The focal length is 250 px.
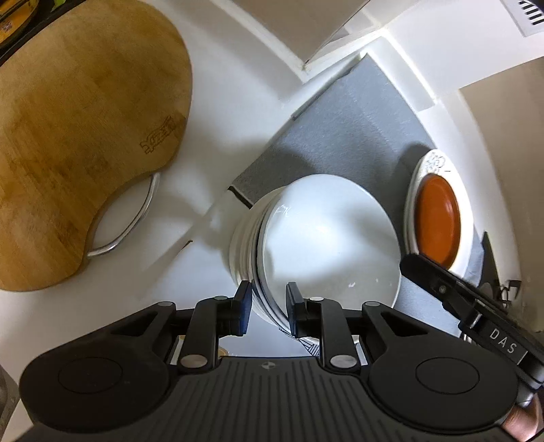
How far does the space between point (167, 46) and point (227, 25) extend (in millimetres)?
64

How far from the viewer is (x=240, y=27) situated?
0.628ft

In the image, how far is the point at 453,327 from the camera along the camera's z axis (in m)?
0.38

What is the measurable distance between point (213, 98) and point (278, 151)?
0.289ft

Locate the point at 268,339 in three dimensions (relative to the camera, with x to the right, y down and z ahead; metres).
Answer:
(-0.002, 0.110, 0.236)

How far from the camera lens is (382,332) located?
7.2 cm

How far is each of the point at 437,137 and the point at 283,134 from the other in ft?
1.10

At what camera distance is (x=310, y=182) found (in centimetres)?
15.7

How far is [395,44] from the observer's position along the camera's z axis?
0.921 feet

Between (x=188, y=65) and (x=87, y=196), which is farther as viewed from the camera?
(x=188, y=65)

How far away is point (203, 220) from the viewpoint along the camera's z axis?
8.80 inches

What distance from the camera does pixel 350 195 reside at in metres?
0.16

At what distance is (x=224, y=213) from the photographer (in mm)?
230

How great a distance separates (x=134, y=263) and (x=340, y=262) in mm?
169

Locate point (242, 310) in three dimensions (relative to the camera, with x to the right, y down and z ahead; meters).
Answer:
(-0.011, 0.035, 0.104)

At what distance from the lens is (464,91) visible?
0.35 meters

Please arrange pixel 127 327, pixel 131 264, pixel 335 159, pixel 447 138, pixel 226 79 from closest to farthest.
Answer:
pixel 127 327, pixel 131 264, pixel 226 79, pixel 335 159, pixel 447 138

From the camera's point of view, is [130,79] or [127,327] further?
[130,79]

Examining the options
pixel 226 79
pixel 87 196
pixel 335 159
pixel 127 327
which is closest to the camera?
pixel 127 327

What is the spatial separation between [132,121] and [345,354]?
225 mm

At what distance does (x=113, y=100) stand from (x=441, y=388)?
0.897 ft

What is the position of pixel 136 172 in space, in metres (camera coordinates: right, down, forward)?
(-0.110, -0.046, 0.188)

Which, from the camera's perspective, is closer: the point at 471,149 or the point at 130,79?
the point at 130,79
